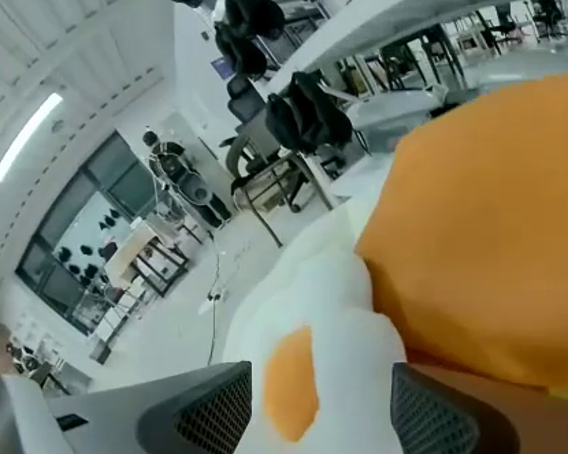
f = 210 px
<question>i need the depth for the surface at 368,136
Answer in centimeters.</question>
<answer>Roughly 76.4 cm from the viewpoint.</answer>
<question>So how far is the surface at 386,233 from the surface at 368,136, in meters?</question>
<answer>Roughly 0.661 m in a straight line.</answer>
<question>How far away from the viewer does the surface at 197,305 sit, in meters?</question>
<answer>It's 1.309 m away.</answer>
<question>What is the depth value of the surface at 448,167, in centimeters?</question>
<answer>Depth: 20.2 cm.</answer>
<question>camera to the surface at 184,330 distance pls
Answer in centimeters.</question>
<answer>The depth is 116.9 cm.</answer>
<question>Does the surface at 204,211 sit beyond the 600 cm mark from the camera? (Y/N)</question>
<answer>N.</answer>
